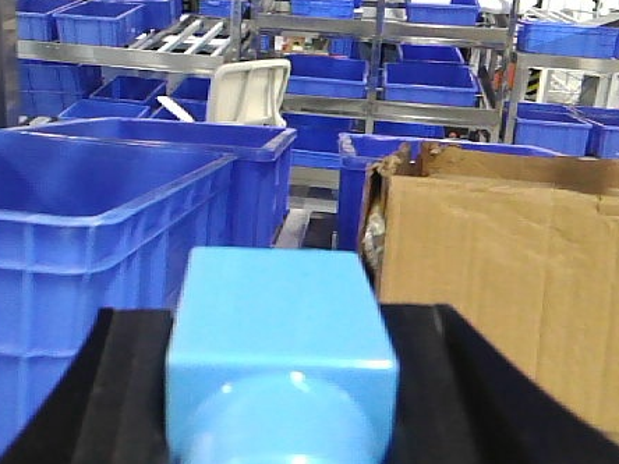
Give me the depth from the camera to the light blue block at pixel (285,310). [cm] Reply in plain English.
The light blue block at pixel (285,310) is at a depth of 9.9 centimetres.
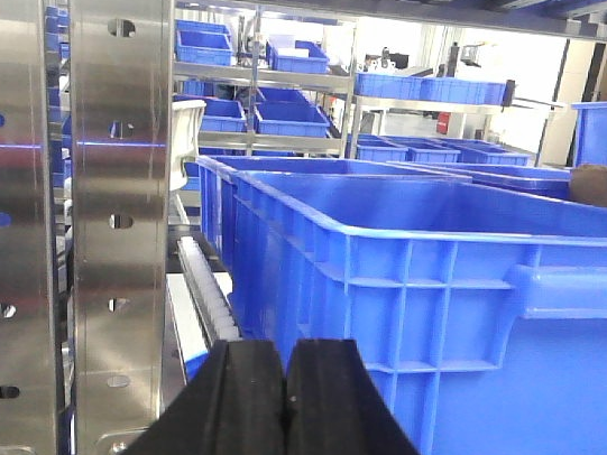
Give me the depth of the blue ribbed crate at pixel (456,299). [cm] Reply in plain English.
The blue ribbed crate at pixel (456,299) is at a depth of 31.9 centimetres.
